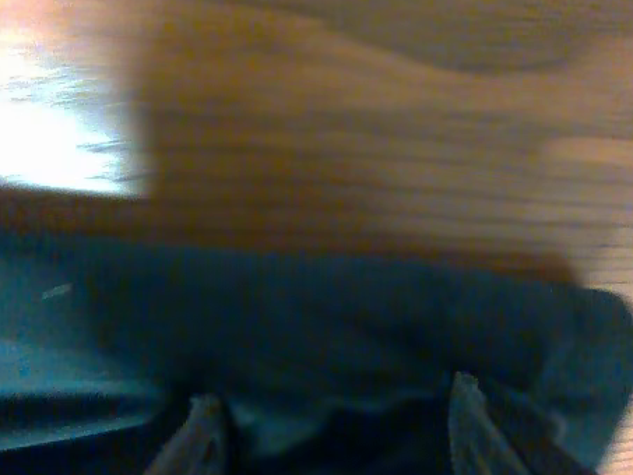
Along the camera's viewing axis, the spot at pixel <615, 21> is 8cm out.
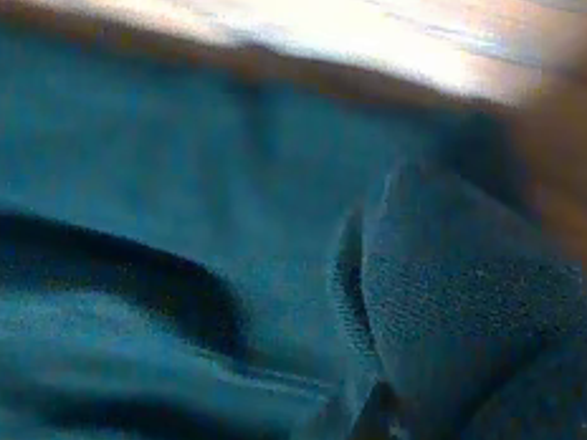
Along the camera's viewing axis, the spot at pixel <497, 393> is 8cm out.
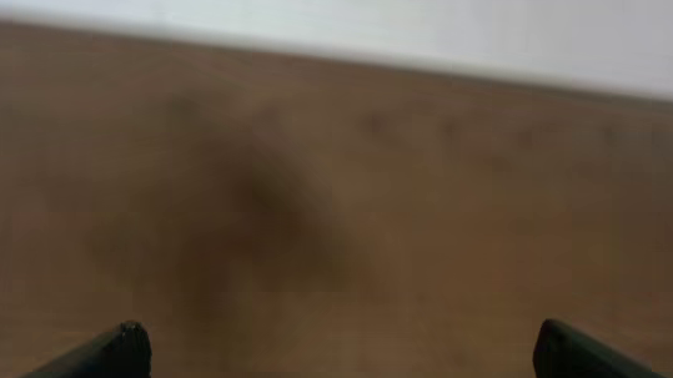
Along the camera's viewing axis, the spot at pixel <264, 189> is 37cm out.
